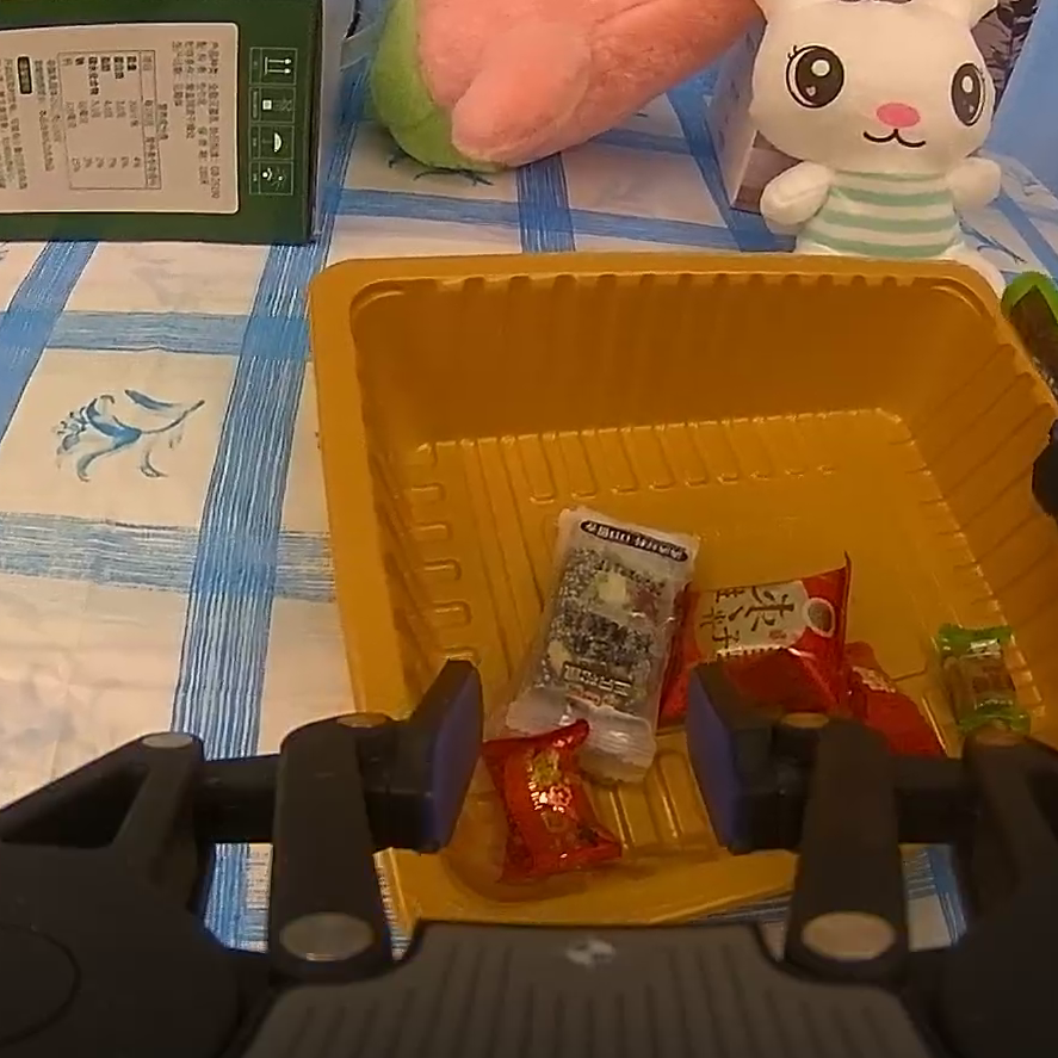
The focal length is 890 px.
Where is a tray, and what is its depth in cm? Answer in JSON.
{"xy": [806, 414], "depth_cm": 36.7}
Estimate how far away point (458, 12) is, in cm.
39.8
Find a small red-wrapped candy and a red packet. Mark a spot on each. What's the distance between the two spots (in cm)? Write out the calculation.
Small red-wrapped candy: pixel (555, 834), depth: about 21.8 cm
Red packet: pixel (774, 635), depth: about 24.7 cm
Offset across the image: about 7.8 cm
Depth offset = 24.7 - 21.8 = 2.9 cm
Distance = sqrt(offset across the image^2 + depth offset^2) = sqrt(7.8^2 + 2.9^2) = 8.3 cm
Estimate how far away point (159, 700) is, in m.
0.24
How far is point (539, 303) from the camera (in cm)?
29.8
